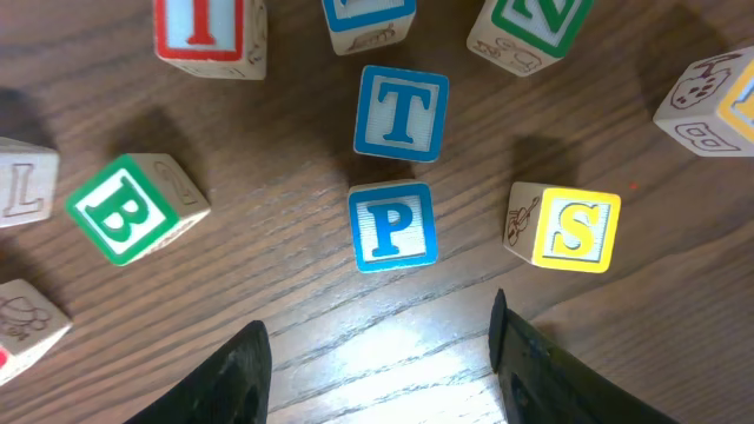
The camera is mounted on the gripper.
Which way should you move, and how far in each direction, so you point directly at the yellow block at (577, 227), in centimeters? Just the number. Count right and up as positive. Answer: [7.4, 0.8]
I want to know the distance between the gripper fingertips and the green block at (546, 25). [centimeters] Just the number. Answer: 11.9
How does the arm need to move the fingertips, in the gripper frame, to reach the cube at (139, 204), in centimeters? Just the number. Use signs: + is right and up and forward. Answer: [-8.1, 1.8, 4.8]
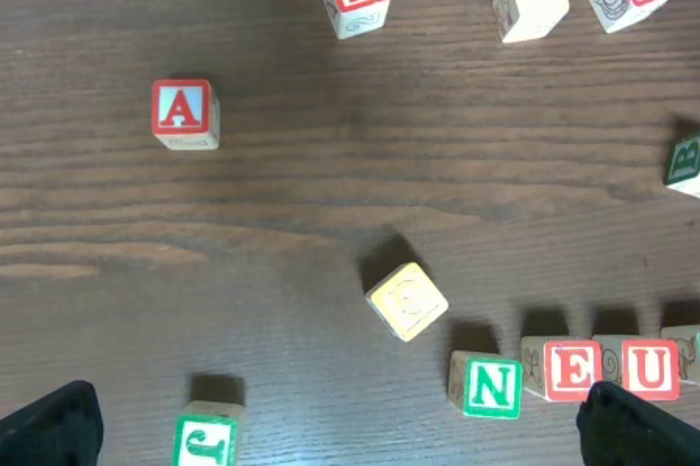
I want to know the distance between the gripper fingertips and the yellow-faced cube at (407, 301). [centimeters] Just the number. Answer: 17.0
